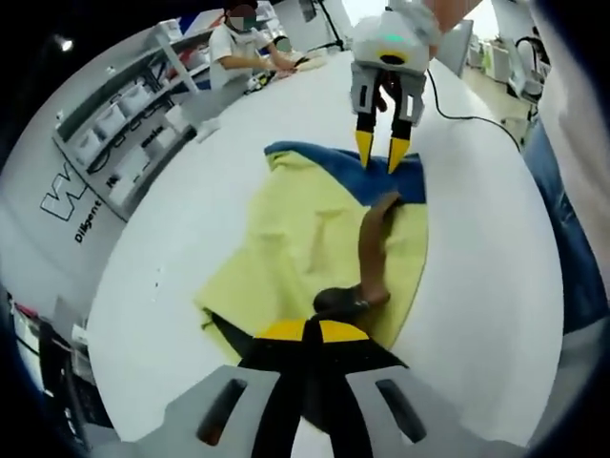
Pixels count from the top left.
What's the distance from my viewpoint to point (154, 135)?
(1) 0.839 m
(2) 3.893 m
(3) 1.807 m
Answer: (3) 1.807 m
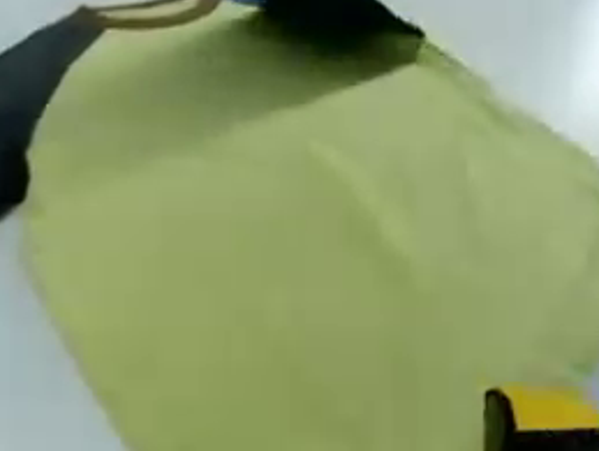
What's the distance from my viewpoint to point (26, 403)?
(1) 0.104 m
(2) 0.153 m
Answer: (2) 0.153 m
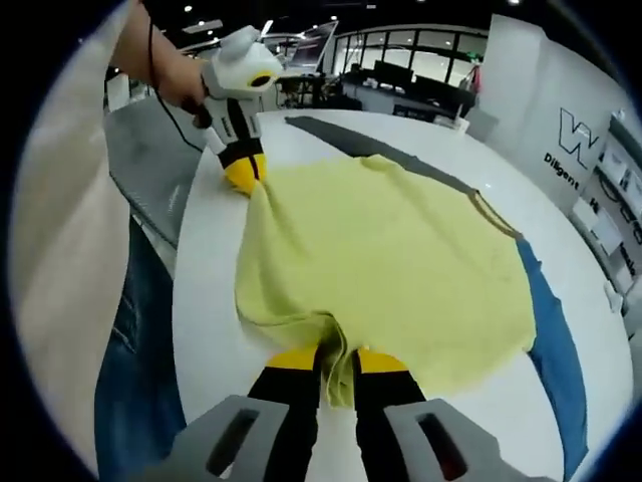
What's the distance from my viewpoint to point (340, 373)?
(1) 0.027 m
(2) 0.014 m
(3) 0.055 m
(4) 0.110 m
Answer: (4) 0.110 m
